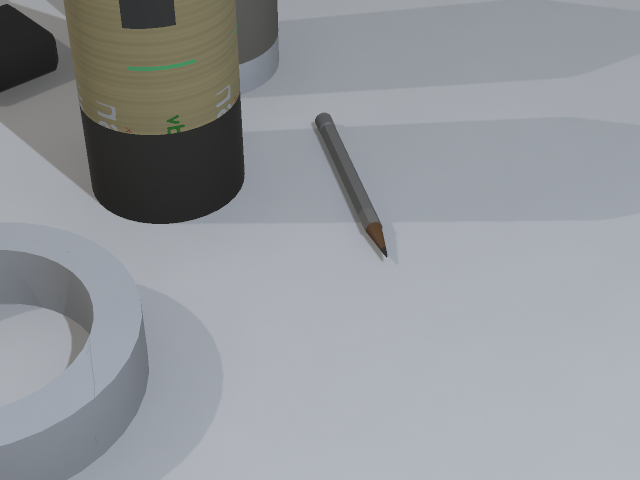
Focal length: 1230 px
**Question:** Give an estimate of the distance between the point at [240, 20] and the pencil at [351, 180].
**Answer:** Roughly 3.6 inches.

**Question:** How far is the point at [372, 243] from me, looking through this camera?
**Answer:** Roughly 17.7 inches.

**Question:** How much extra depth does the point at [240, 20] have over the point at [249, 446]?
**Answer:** Roughly 5.4 inches.

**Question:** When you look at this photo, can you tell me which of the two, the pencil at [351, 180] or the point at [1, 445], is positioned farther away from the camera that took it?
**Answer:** The pencil at [351, 180].

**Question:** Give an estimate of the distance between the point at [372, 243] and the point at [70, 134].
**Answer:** Roughly 5.6 inches.

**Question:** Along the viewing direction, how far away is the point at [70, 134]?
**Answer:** Roughly 20.0 inches.

